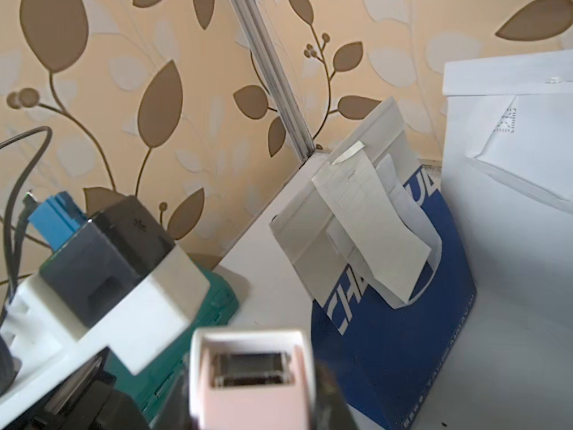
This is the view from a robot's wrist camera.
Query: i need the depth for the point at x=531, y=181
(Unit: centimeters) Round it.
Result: About 41cm
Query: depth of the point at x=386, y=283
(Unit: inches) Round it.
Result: About 14in
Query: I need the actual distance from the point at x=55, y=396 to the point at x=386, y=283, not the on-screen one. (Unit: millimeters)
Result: About 280mm
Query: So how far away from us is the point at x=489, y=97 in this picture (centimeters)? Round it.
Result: About 42cm
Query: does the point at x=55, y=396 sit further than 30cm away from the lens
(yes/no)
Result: No
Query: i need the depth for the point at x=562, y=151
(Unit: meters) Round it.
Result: About 0.39m
